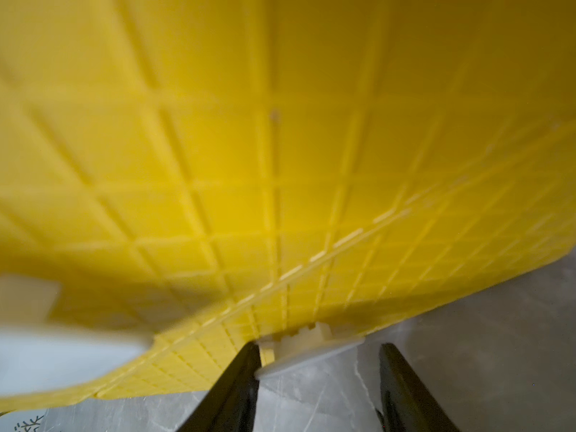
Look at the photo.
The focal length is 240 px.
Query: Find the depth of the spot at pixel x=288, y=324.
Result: The depth is 7.7 cm.
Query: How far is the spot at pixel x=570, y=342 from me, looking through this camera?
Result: The depth is 6.5 cm.
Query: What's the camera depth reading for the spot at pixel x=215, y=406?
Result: Roughly 6.6 cm.
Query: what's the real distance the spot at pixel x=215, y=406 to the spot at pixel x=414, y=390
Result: Straight line: 5.5 cm.
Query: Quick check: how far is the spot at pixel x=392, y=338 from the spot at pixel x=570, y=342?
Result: It's about 5.6 cm.
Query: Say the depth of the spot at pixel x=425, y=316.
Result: Looks like 9.5 cm.
